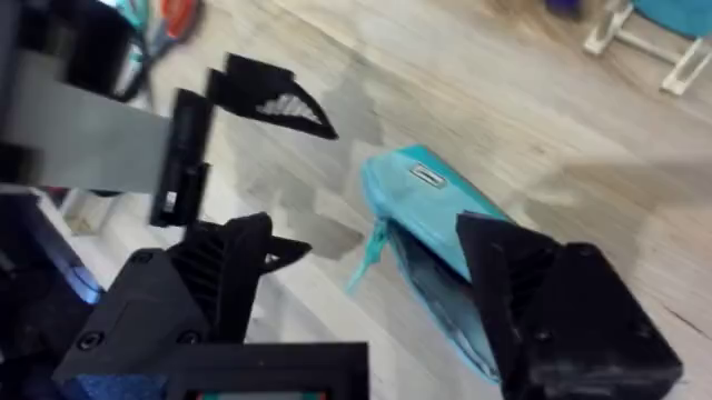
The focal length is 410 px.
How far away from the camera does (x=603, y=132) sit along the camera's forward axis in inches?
13.81

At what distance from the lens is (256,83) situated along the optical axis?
31.2 cm

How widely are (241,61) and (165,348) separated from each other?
24.9 cm

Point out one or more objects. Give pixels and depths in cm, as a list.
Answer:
- bag [439,250]: 30.4 cm

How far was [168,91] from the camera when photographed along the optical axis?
585 millimetres

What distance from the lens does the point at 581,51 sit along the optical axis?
0.36 m

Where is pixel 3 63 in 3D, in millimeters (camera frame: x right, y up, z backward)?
(-153, 56, -174)

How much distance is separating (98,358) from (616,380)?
0.418 feet

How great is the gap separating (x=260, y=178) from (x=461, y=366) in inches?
12.32

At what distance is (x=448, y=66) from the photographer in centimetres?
41.0

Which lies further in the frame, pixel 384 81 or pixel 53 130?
pixel 384 81

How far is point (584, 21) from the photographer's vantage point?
1.175 ft

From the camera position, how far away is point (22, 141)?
7.60 inches

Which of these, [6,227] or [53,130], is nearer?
[53,130]

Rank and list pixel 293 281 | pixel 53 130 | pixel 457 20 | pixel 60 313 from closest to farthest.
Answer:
pixel 53 130 → pixel 457 20 → pixel 293 281 → pixel 60 313

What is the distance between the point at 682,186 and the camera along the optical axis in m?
0.33

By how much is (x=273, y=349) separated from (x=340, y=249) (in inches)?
14.18

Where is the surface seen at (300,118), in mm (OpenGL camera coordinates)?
(-50, 63, -337)
